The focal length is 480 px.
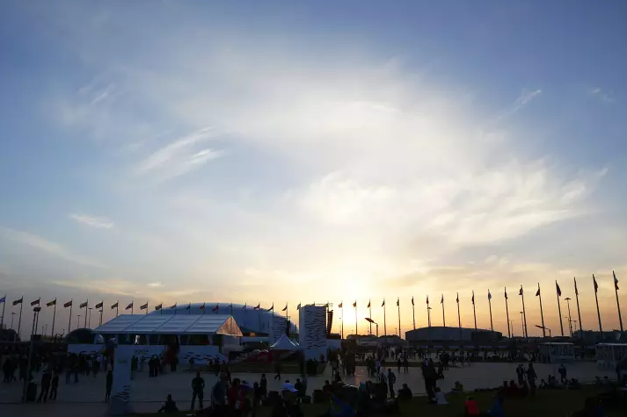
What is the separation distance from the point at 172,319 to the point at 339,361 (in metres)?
22.7

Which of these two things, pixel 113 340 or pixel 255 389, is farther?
pixel 113 340

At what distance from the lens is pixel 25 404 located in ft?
61.8

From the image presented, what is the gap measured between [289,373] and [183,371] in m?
9.94

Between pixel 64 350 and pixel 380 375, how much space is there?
175ft

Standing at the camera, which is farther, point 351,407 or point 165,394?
point 165,394

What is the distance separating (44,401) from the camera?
64.5ft

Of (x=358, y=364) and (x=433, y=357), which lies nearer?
(x=358, y=364)

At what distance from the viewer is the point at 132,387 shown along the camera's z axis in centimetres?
2611

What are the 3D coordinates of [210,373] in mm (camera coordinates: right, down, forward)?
(-8260, 13338, 36963)

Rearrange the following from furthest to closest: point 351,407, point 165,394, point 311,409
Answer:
point 165,394 > point 311,409 > point 351,407

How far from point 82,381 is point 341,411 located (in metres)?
22.1

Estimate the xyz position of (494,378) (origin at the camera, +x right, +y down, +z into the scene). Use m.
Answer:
(13.06, 12.42, 34.30)

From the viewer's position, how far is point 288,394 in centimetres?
1037

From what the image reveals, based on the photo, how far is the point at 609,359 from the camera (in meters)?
41.3

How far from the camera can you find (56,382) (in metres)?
20.7

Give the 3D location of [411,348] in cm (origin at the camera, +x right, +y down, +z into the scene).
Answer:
(1540, 2227, 7412)

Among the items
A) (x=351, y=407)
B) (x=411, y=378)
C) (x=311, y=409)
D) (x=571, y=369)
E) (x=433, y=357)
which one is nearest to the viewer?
(x=351, y=407)

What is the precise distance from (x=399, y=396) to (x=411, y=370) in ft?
70.9

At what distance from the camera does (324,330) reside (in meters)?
48.8

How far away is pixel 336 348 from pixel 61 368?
4949cm

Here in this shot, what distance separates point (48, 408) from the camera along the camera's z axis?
17.8 metres

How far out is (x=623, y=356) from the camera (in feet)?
127
